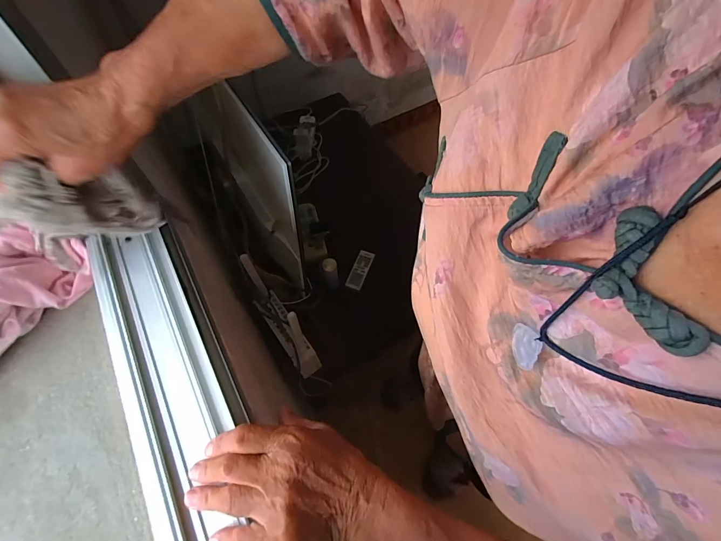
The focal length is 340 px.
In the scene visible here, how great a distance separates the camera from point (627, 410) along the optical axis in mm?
167

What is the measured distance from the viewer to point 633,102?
0.148m

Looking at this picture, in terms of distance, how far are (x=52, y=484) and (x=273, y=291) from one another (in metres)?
0.523

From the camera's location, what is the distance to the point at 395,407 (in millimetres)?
1215

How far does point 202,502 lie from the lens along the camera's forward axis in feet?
0.890

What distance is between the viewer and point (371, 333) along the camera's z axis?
3.509ft

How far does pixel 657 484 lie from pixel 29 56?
506 millimetres

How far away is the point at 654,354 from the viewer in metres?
0.155

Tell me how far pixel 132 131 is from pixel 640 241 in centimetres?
33.2

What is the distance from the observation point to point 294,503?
0.250 metres

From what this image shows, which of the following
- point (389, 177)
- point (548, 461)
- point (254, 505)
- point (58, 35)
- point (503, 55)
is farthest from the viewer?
point (389, 177)

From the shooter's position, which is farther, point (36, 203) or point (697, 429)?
point (36, 203)

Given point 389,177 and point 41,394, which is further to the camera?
point 389,177

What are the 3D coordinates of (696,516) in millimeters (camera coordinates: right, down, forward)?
(156, 115, 160)

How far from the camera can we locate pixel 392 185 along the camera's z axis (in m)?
1.182

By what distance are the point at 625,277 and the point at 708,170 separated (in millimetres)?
48

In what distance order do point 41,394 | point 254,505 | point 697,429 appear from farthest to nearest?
point 41,394, point 254,505, point 697,429

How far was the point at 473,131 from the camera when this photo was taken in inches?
8.52

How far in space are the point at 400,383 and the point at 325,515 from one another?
1.000 meters

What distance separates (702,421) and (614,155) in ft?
0.392

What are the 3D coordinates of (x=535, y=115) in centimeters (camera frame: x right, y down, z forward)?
(9.8, -8.7, 19.3)

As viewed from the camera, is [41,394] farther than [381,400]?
No

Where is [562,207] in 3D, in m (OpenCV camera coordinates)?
(0.092, -0.029, 0.157)
